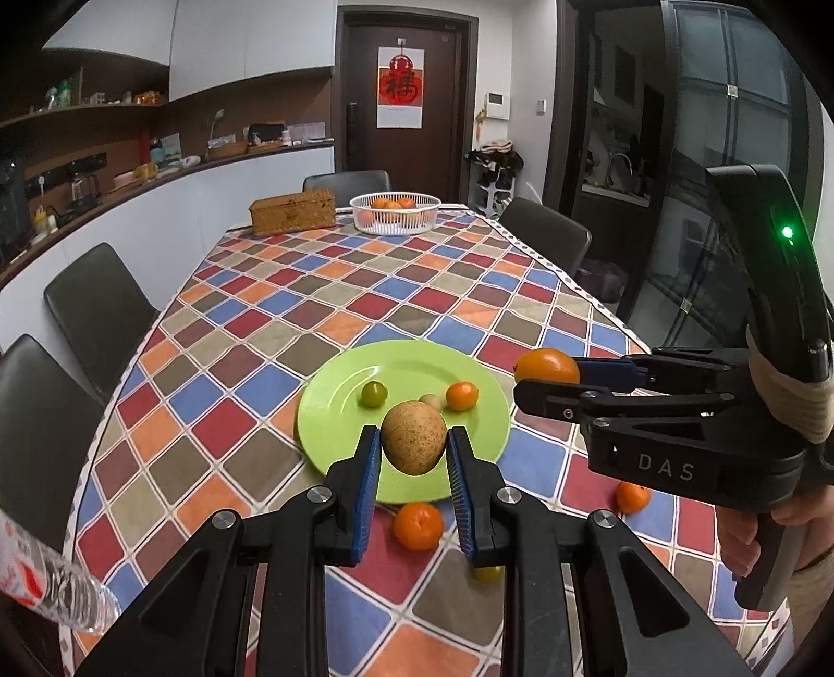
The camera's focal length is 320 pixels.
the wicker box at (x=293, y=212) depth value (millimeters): 825
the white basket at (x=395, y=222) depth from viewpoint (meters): 0.82
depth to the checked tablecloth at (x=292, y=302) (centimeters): 53
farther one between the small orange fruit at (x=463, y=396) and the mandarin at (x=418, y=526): small orange fruit
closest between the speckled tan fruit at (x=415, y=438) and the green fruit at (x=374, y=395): speckled tan fruit
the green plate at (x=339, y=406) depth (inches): 14
